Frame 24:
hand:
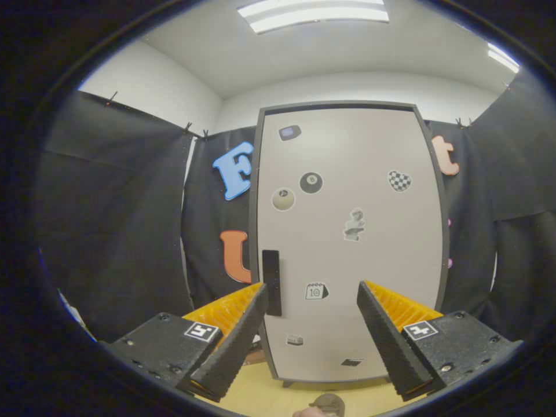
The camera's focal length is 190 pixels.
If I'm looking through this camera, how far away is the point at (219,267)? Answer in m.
That's 1.042 metres.
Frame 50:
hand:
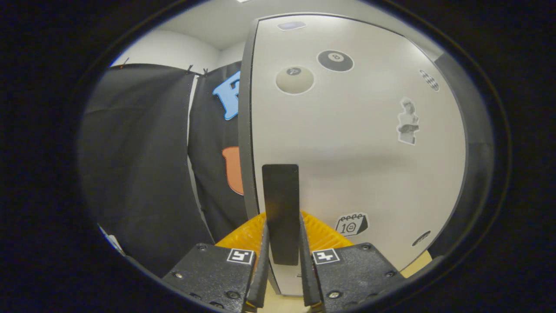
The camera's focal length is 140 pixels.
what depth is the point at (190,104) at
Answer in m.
0.891 metres or so.
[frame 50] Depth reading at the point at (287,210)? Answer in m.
Maybe 0.119 metres.
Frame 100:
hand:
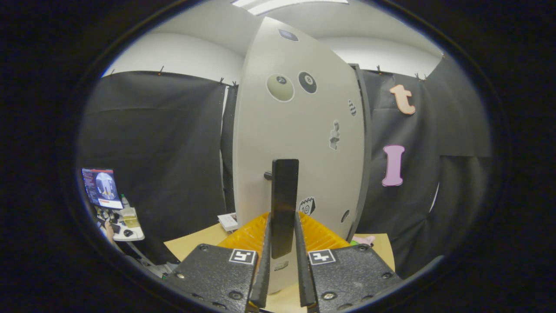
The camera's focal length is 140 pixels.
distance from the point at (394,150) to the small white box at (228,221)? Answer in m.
Roughly 1.198 metres in a straight line.
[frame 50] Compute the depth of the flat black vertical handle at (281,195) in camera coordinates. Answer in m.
About 0.119 metres.
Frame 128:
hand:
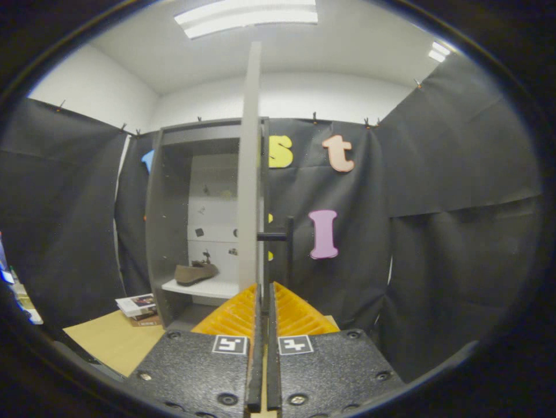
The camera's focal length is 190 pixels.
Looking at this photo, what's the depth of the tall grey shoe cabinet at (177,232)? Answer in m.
That's 0.677 metres.
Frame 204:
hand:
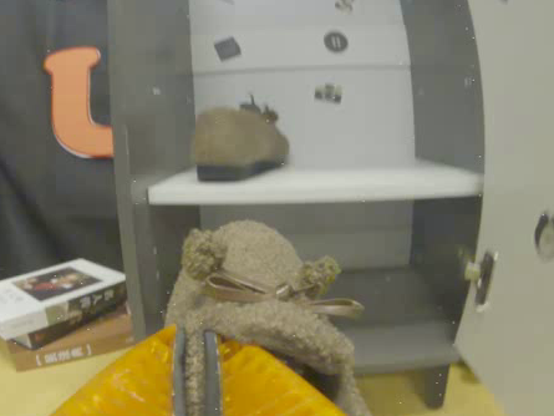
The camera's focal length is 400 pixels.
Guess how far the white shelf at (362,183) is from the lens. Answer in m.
0.396 metres.
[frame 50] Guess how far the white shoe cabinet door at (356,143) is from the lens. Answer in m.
The depth is 0.137 metres.
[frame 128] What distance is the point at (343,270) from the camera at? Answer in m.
Around 0.980 metres.
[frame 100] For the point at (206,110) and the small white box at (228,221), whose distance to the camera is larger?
The point at (206,110), it's more distant.
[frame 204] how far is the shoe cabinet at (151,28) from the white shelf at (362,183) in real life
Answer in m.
Somewhere around 0.313 metres.
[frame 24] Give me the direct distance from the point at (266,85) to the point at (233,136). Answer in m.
Around 1.334 metres.
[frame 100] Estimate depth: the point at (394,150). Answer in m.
Looks like 0.722 metres.
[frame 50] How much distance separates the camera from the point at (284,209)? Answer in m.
I'd estimate 0.119 metres.
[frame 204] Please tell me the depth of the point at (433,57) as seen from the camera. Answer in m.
Maybe 0.486 metres.
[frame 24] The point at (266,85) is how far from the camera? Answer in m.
I'd estimate 1.825 metres.
